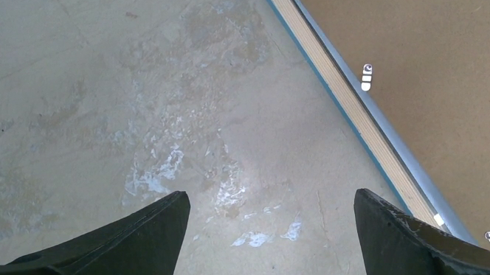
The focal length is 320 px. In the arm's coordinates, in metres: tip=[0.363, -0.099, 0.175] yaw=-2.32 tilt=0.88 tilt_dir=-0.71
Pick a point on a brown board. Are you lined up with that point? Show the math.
Brown board: pixel (473, 32)
Spot straight below the gripper: (287, 176)
Offset right in the image ≈ 0.170 m
Offset up in the image ≈ 0.132 m
Image right, in the arm's axes = (cos(yaw), sin(yaw)) = (cos(-2.32), sin(-2.32)) = (-0.681, -0.732)
Image up, in the arm's axes = (-sin(yaw), cos(yaw)) = (0.732, -0.681)
Move = offset right · image right + offset up · image up = 0.170 · (-0.681, -0.732) + 0.132 · (0.732, -0.681) = (-0.019, -0.214) m
Target = tip + move = (0.363, -0.099) + (-0.019, -0.214) = (0.344, -0.313) m
Distance to move = √((-0.019)² + (-0.214)²) = 0.215 m
Lined up (within 0.02 m)? 0.215 ≥ 0.02, so no
